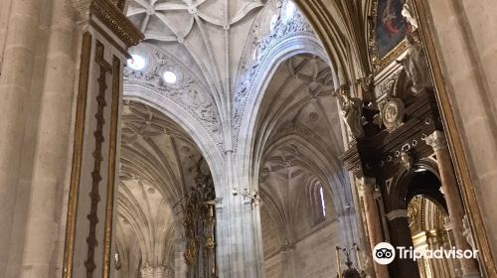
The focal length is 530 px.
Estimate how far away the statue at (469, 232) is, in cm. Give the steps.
Edge pixels: (464, 214), (473, 249)
True span ~ 36.1 cm
Apparent span = sqrt((473 - 464)**2 + (249 - 214)**2) = 36 px
Depth = focal length * true span / apparent span = 530 * 36.1 / 36 = 531.5 cm
